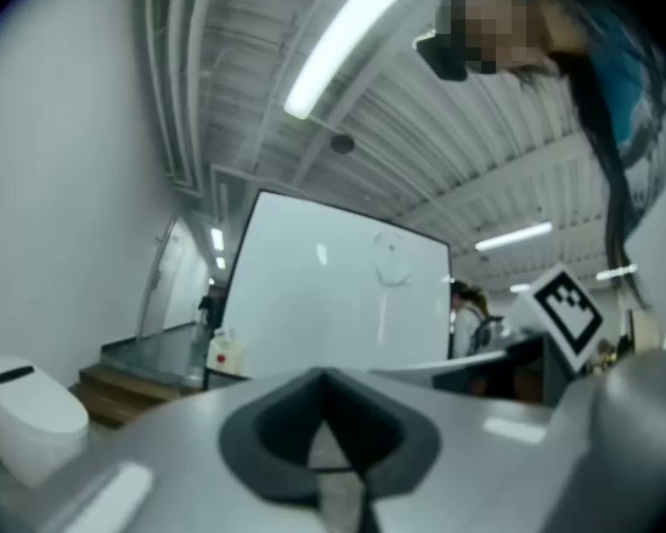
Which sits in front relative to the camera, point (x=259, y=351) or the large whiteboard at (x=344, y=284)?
Point (x=259, y=351), it seems.
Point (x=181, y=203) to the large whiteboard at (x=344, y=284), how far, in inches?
That's roughly 133.1 inches.
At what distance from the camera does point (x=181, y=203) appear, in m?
The depth is 2.549 meters.
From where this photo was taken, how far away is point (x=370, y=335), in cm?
Estimated at 85.9 centimeters.
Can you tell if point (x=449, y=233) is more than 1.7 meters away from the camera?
yes
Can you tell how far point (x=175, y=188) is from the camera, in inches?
Roughly 83.0 inches.
